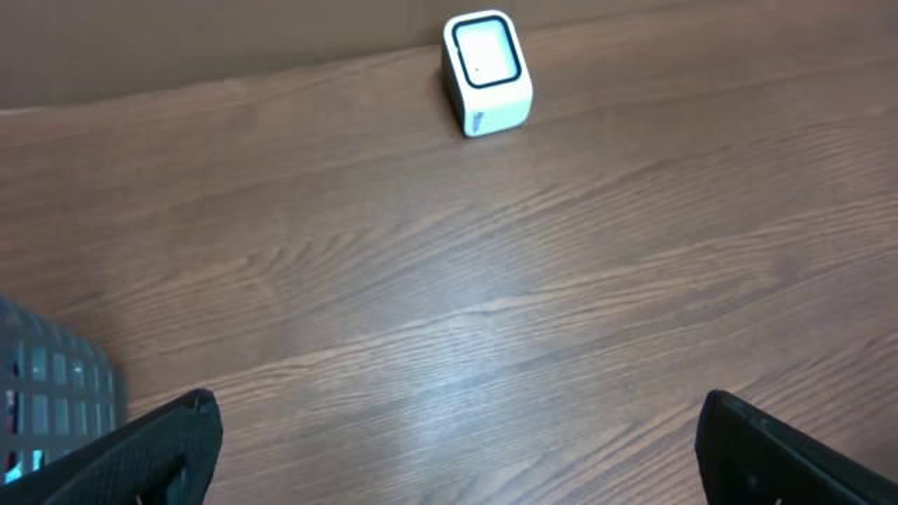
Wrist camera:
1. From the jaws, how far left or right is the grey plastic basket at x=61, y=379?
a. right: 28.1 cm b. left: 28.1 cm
b.
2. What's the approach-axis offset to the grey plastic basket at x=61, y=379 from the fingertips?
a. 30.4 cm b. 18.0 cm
b.
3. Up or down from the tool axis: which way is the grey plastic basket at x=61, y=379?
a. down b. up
a.
